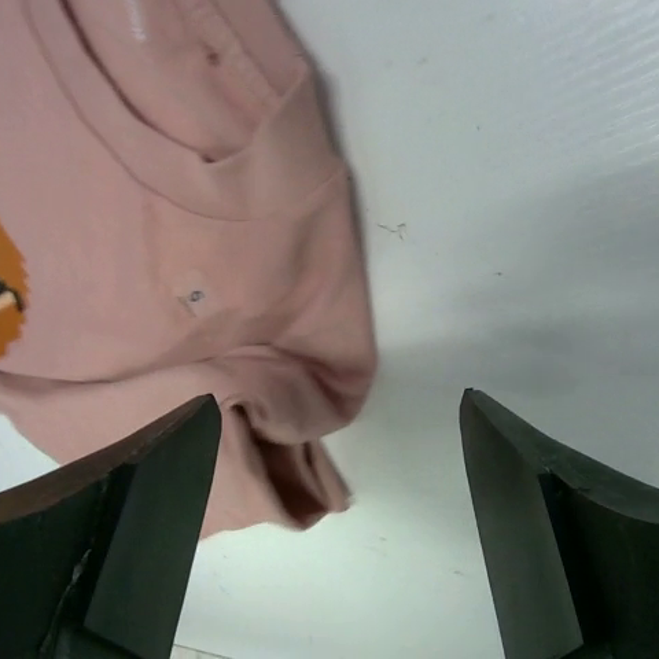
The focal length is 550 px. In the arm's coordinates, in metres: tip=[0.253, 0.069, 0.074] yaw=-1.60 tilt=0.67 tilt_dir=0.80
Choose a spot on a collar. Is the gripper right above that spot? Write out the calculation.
Collar: pixel (191, 124)
Spot straight below the gripper: (415, 334)
Error right in the image ≈ -0.086 m
Error up in the image ≈ 0.068 m
Image right, in the arm's axes = (cos(yaw), sin(yaw)) = (cos(-1.60), sin(-1.60)) = (-0.029, -1.000)
Image up, in the arm's axes = (-sin(yaw), cos(yaw)) = (1.000, -0.029)
Move = error right * image right + error up * image up = -0.086 * (-0.029, -1.000) + 0.068 * (1.000, -0.029) = (0.070, 0.084) m
New position = tip + move = (0.253, 0.069) + (0.070, 0.084) = (0.323, 0.153) m
Distance to move = sqrt(0.070^2 + 0.084^2) = 0.109 m
Lined up (within 0.02 m)? 0.109 >= 0.02, so no
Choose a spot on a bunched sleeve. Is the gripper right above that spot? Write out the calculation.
Bunched sleeve: pixel (286, 412)
Spot straight below the gripper: (415, 334)
Error right in the image ≈ -0.041 m
Error up in the image ≈ -0.031 m
Image right, in the arm's axes = (cos(yaw), sin(yaw)) = (cos(-1.60), sin(-1.60)) = (-0.029, -1.000)
Image up, in the arm's axes = (-sin(yaw), cos(yaw)) = (1.000, -0.029)
Move = error right * image right + error up * image up = -0.041 * (-0.029, -1.000) + (-0.031) * (1.000, -0.029) = (-0.030, 0.042) m
New position = tip + move = (0.253, 0.069) + (-0.030, 0.042) = (0.223, 0.111) m
Distance to move = sqrt((-0.030)^2 + 0.042^2) = 0.052 m
Lined up (within 0.02 m)? 0.052 >= 0.02, so no
